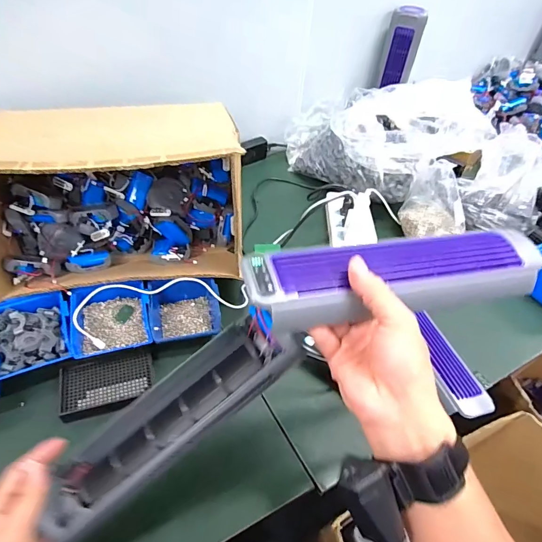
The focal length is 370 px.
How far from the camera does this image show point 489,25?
1303 mm

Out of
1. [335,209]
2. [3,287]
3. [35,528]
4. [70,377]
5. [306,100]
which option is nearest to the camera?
[35,528]

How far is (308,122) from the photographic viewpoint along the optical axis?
106.7 cm

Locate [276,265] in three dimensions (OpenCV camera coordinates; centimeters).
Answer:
(0.5, -0.3, 32.0)

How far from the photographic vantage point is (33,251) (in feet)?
2.190

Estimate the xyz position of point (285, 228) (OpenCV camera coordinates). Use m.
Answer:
(0.034, -0.095, 0.886)

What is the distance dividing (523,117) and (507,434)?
3.047ft

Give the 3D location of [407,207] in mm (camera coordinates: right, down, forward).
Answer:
(312, -140, 873)

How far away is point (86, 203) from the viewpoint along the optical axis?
71.5 cm

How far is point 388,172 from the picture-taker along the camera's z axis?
838 mm

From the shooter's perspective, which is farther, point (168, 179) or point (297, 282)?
point (168, 179)

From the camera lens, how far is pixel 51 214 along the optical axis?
0.648 meters

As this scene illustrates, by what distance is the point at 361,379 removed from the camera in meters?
0.286

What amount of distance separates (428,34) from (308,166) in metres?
0.710

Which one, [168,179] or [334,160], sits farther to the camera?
[334,160]

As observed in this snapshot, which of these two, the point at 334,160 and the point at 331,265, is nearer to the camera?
the point at 331,265

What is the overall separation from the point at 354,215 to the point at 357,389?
1.861 ft

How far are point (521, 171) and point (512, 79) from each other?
583mm

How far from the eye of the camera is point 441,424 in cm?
26.9

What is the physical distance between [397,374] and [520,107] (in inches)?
49.84

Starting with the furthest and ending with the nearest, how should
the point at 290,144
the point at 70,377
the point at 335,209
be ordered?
the point at 290,144 → the point at 335,209 → the point at 70,377

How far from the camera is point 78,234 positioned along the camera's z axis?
0.688m

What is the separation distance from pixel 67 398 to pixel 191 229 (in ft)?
1.240
